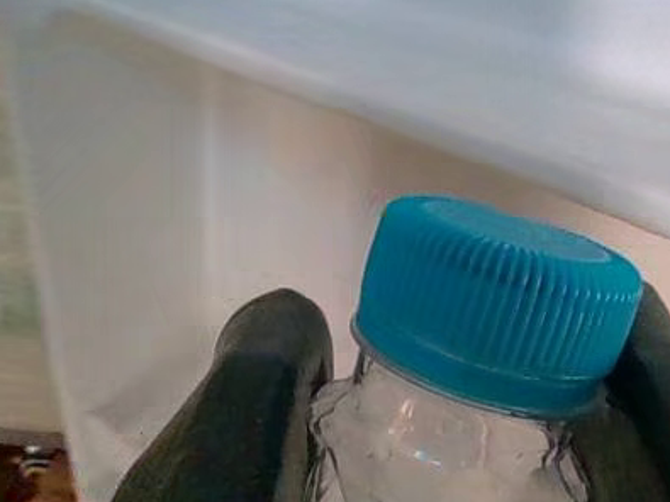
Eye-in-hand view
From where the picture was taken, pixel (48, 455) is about fifty-eight centimetres away.
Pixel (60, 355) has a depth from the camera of thirty-two centimetres.
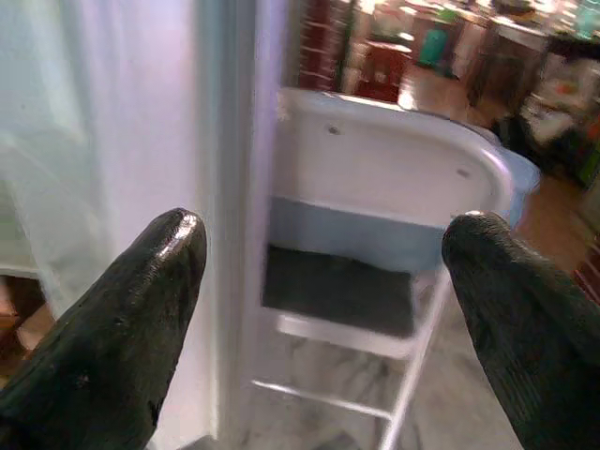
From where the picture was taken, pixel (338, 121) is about thirty-nine centimetres away.
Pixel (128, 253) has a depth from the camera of eight centimetres.
